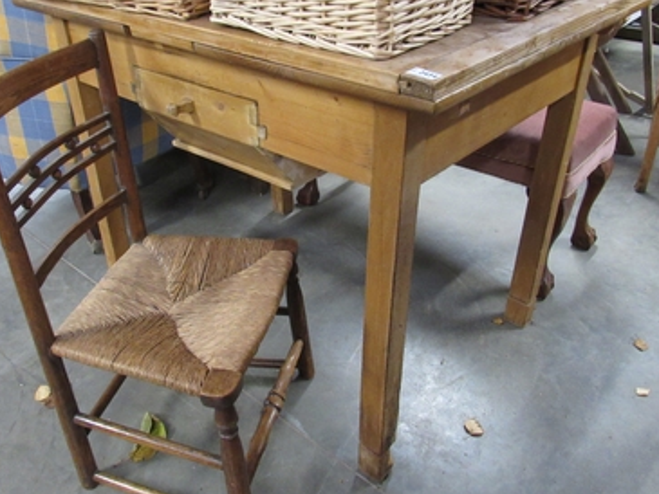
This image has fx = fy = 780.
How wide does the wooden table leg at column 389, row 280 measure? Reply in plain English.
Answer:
The span of the wooden table leg at column 389, row 280 from edge to edge is 0.07 m.
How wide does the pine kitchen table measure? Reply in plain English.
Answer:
The span of the pine kitchen table from edge to edge is 0.98 m.
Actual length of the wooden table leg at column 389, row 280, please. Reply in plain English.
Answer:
In real life, the wooden table leg at column 389, row 280 is about 0.63 m long.
